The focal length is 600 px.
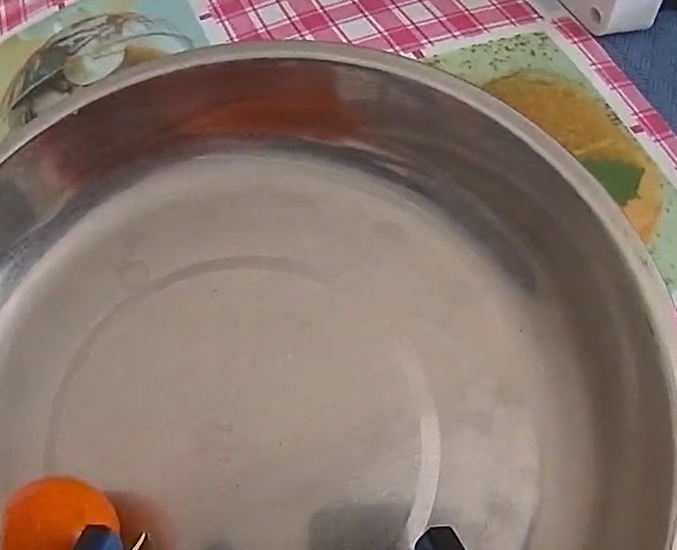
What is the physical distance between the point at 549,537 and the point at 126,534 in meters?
0.114

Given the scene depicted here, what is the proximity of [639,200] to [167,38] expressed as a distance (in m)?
0.193

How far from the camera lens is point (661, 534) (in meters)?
0.107

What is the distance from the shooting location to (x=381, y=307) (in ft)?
0.554

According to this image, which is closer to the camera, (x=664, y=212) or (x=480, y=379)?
(x=480, y=379)

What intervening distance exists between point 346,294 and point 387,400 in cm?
3.3

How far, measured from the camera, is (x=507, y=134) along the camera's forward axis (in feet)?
0.505

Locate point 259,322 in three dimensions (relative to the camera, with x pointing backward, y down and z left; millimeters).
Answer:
(-170, 14, 23)

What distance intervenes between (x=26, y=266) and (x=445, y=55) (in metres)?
0.168

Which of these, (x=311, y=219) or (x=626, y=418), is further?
(x=311, y=219)

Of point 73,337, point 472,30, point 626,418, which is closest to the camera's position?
point 626,418

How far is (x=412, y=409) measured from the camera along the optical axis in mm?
155

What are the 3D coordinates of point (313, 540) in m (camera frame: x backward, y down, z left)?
(-0.142, 0.068, 0.005)

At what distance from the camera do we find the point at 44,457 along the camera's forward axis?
156 mm

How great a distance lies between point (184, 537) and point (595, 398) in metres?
0.115

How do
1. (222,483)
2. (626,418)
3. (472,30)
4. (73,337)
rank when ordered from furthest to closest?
(472,30) > (73,337) > (222,483) > (626,418)

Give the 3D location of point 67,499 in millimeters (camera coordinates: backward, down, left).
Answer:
(-128, 54, 66)

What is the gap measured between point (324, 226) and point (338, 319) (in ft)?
0.099

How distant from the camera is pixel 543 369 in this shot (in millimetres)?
152

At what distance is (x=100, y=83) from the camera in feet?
0.574

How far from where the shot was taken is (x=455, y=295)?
16.7cm

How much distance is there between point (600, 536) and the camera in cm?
12.5

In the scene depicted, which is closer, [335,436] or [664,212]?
[335,436]
